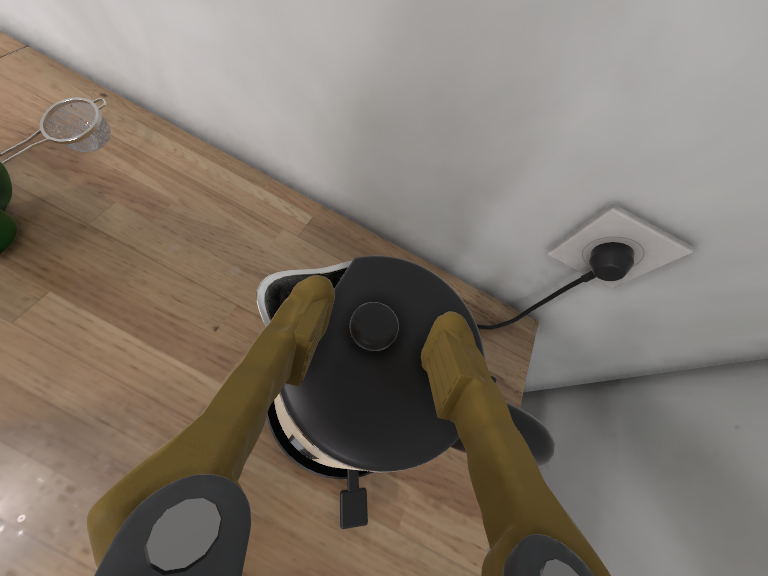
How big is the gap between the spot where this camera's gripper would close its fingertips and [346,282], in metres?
0.05

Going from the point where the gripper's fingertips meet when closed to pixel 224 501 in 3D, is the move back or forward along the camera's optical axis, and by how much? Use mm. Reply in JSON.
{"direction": "back", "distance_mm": 86}

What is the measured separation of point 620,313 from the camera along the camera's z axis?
1.225ft

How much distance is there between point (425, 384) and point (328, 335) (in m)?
0.06

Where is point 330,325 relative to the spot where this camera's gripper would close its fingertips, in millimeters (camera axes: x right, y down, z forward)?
(-27, 4, 23)

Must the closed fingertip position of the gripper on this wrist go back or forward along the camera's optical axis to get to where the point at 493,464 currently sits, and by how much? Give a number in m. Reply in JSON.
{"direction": "back", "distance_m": 0.056}

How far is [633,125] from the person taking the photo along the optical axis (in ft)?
0.72

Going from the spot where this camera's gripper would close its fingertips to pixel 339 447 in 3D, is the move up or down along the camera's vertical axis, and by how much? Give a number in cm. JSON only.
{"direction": "down", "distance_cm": 5.8}

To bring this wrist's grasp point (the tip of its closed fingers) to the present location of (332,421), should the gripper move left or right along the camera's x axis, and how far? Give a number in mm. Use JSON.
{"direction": "left", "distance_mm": 22}

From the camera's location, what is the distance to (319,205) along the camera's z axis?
455 mm

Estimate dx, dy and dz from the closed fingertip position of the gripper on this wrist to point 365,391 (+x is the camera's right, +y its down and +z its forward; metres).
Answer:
(-0.007, 0.035, 0.011)

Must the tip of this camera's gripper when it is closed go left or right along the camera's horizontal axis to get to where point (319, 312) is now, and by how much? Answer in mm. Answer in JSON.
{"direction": "left", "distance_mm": 22}

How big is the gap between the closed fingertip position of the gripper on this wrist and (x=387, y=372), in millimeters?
32

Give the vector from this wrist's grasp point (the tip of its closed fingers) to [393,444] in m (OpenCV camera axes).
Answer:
(0.006, 0.058, 0.006)

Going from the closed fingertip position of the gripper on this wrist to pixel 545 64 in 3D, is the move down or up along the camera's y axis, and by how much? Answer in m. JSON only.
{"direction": "up", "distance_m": 0.177}

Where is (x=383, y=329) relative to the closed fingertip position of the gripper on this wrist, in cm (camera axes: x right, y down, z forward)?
(0.1, 0.3, 0.6)

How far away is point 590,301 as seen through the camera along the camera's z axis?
379mm

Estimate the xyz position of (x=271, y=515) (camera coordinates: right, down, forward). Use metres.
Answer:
(-0.111, 0.225, 0.293)

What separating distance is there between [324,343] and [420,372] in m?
0.05

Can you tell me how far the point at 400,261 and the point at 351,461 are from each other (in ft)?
0.37
